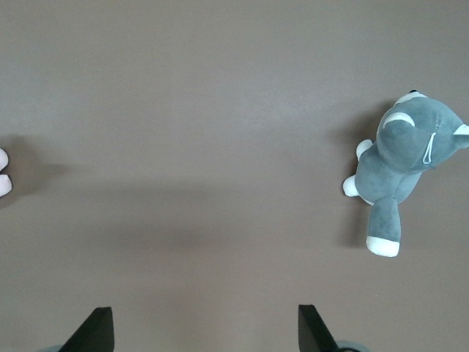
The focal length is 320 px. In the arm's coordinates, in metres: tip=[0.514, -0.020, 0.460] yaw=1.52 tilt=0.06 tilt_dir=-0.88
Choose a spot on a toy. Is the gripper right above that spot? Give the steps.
Toy: pixel (420, 133)
Going straight down, the gripper lands at: (229, 189)
Offset right in the picture ≈ 0.277 m
Offset up in the picture ≈ 0.099 m
Picture right, in the arm's axes = (cos(yaw), sin(yaw)) = (cos(1.52), sin(1.52)) = (0.051, 0.999)
Picture up, in the arm's axes = (-sin(yaw), cos(yaw)) = (-0.999, 0.051)
Move = offset right × picture right + offset up × picture up = 0.277 × (0.051, 0.999) + 0.099 × (-0.999, 0.051) = (-0.085, 0.282) m
Goal = tip + move = (0.514, -0.020) + (-0.085, 0.282) = (0.429, 0.262) m
Distance to move = √((-0.085)² + 0.282²) = 0.295 m
Lined up (within 0.02 m)? 0.295 ≥ 0.02, so no
